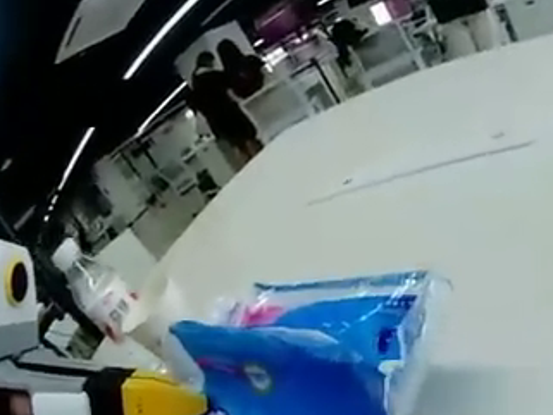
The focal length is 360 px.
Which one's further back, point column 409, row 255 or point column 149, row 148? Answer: Point column 149, row 148
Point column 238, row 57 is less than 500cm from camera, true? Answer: Yep
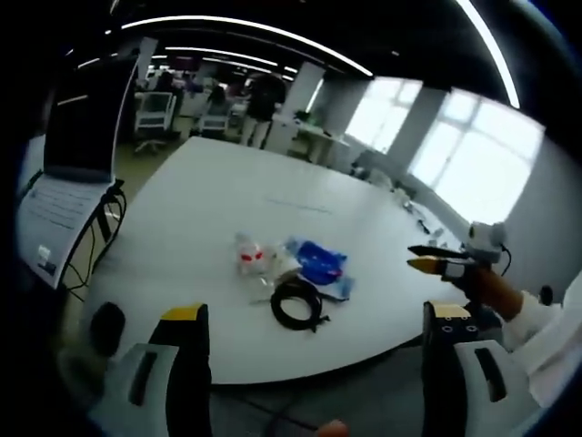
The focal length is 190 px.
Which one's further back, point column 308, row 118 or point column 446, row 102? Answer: Point column 308, row 118
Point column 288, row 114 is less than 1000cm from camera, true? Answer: Yep
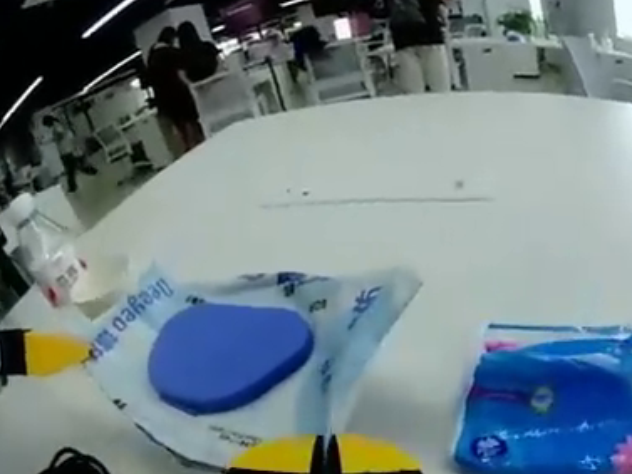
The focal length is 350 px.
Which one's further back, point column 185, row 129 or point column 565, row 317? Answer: Point column 185, row 129
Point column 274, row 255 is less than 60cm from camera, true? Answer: Yep
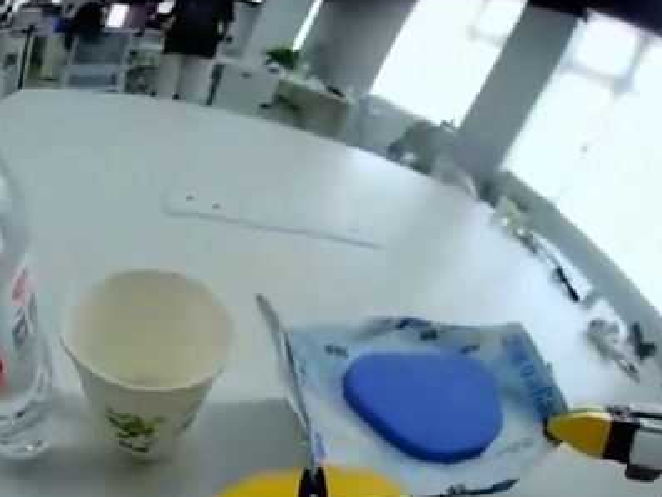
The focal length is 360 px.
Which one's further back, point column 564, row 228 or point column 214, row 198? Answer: Point column 564, row 228
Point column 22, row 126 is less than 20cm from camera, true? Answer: Nope
